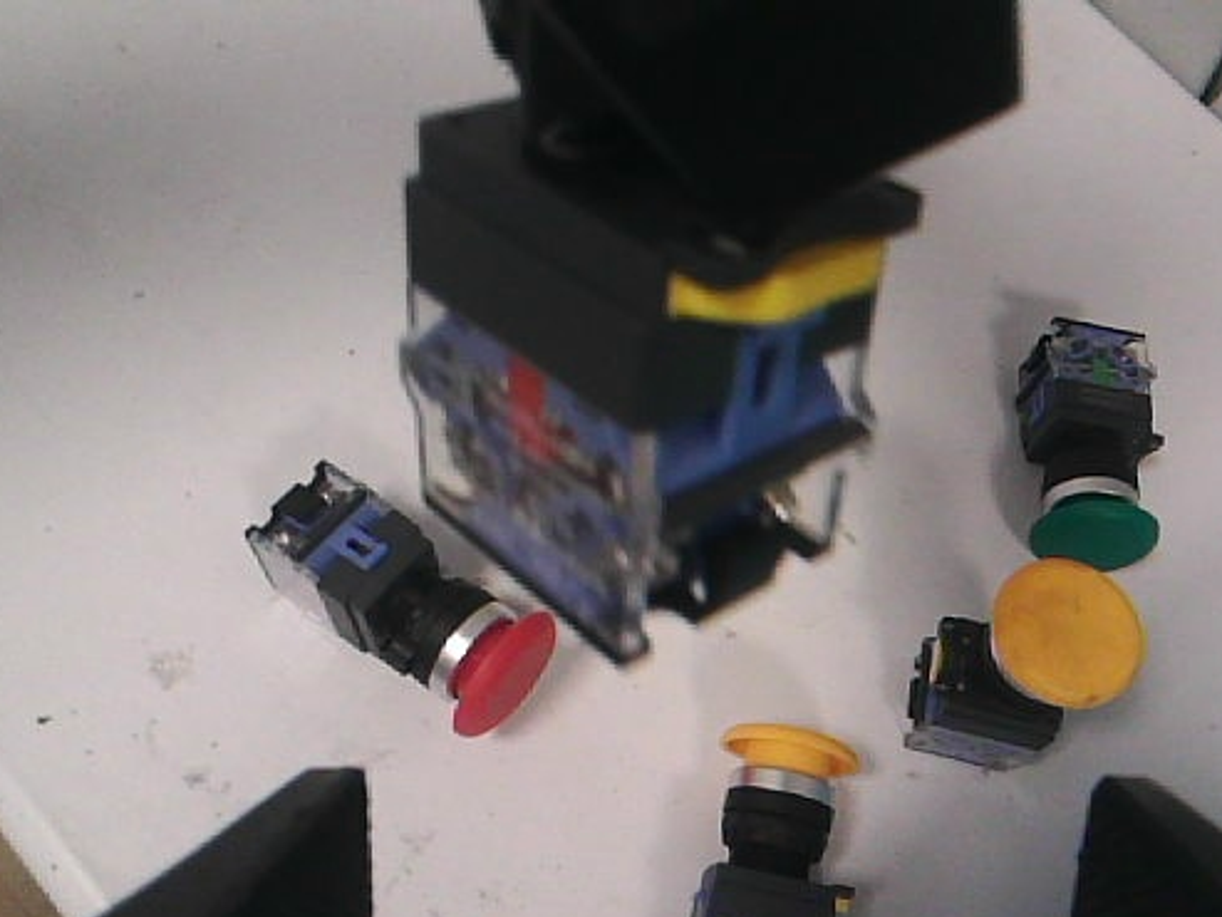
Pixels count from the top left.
> Suppose the image is mirrored so that its left and right trade places. Is the yellow button at 1069,630 then on the right or left side?
left
> To narrow the gap between the yellow button at 1069,630 and the red button at 496,675 by nudging only the red button at 496,675, which side of the red button at 496,675 do you touch, right or left, in the camera's view?
left
